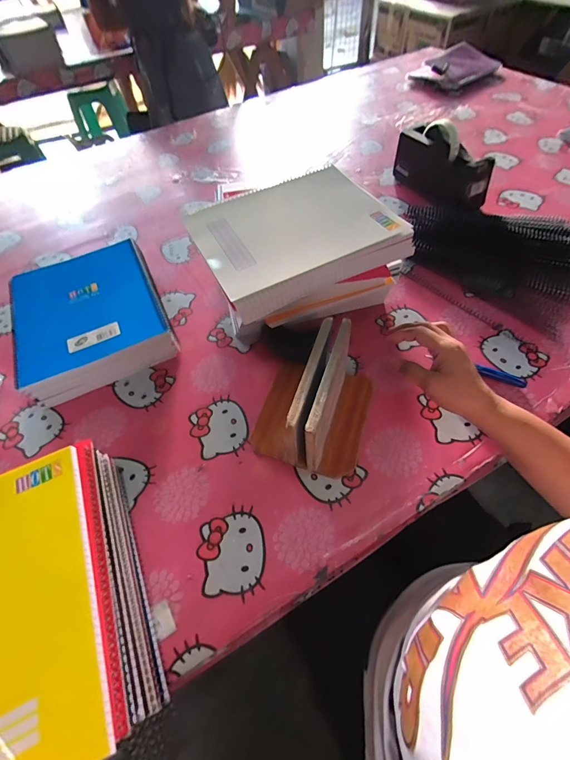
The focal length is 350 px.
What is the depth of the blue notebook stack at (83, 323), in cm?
54.7
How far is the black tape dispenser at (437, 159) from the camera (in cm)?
69.2
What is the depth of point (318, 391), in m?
0.359
